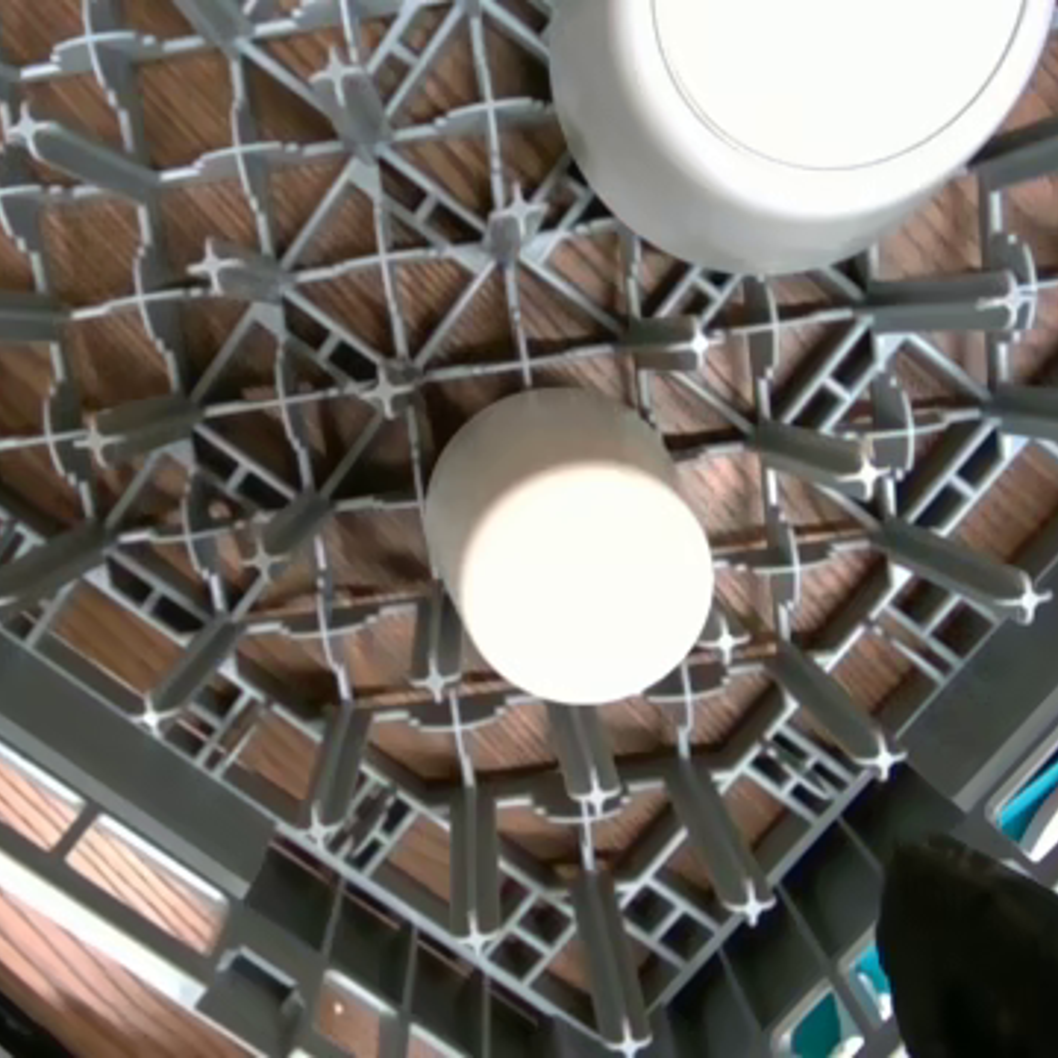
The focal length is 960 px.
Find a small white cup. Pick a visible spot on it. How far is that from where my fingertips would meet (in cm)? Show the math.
Where the fingertips would meet: pixel (419, 870), depth ≈ 9.5 cm
Small white cup: pixel (565, 539), depth ≈ 20.9 cm
Ahead = object depth - fingertip depth = 20.9 - 9.5 = 11.4 cm
Right of the fingertips ≈ 3.1 cm
Down from the fingertips ≈ -3.2 cm
Distance = sqrt(ahead^2 + right^2 + down^2) = sqrt(11.4^2 + 3.1^2 + (-3.2)^2) = 12.2 cm
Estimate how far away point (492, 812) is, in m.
0.323
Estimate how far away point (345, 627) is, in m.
0.321
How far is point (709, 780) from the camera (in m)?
0.321
